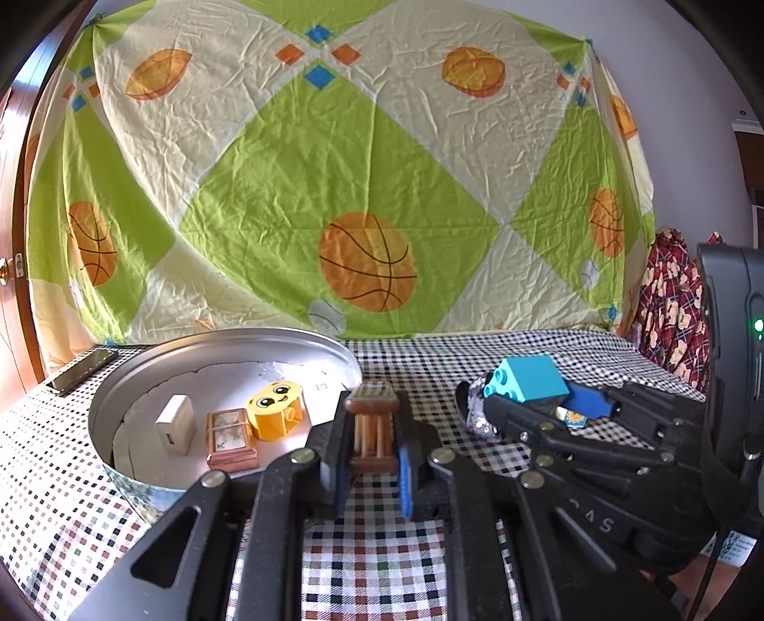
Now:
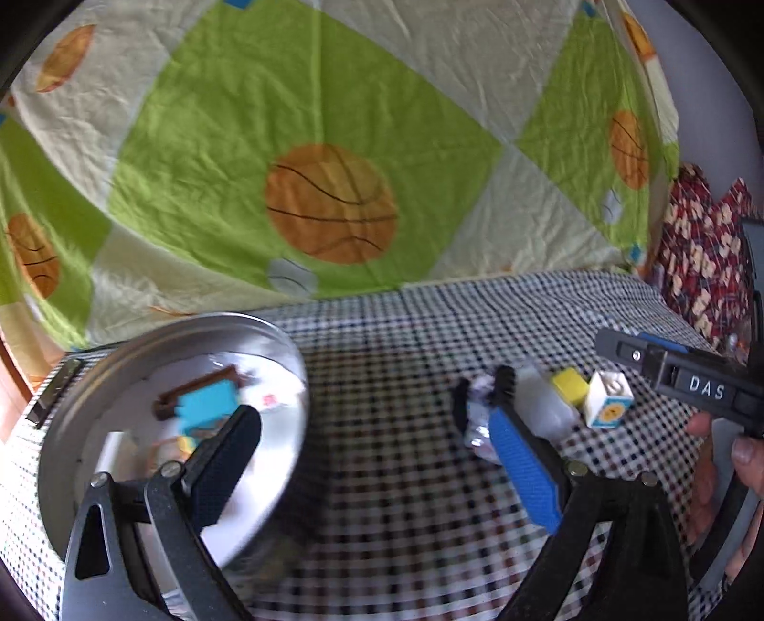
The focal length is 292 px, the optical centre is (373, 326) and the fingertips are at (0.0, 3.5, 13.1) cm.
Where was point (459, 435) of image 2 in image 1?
[461, 422]
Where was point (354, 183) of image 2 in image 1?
[387, 246]
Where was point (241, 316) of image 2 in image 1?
[298, 332]
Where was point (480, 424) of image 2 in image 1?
[478, 410]
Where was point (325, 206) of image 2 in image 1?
[363, 262]
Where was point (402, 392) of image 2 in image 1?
[416, 400]
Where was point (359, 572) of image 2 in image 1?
[390, 507]
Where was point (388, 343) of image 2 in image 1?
[404, 370]
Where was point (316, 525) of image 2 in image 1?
[357, 472]
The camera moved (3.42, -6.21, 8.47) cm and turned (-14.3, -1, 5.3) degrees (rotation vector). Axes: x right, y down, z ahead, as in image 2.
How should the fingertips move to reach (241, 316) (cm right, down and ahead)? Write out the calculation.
Same point in image 1: (298, 332)
Lens distortion: too large to triangulate
Depth by eye ≈ 25.3 cm
Right of the camera ≈ -12.3 cm
Down from the camera ≈ -0.9 cm
From the fingertips = (right, down, depth) - fingertips = (-12.3, -0.9, 25.3) - (0.0, 3.5, 13.1) = (-12.3, -4.4, 12.2) cm
If I closed now, would that point be between the fingertips? no
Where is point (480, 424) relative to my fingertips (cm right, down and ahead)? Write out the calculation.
Same point in image 1: (478, 410)
Lens distortion: small
Corrected for the turn = (478, 410) rotated by (14.3, 1, -5.3) degrees = (484, 325)
Disparity in y = 325 - 424 = -99 px
Pixels from centre = 325 - 326 = -1 px
Depth = (focal length × move down - pixels from centre × move ahead) / disparity = (292 × (-6.21) - (-1) × 8.47) / (-99) = (-1813.32 - (-8.47)) / (-99) = -1804.85 / (-99) = 18.2 cm
Right of the camera ≈ 7.3 cm
Down from the camera ≈ 6.7 cm
From the fingertips = (right, down, depth) - fingertips = (7.3, 6.7, 18.2) - (0.0, 3.5, 13.1) = (7.3, 3.2, 5.1) cm
If I closed now, would that point be between the fingertips? no
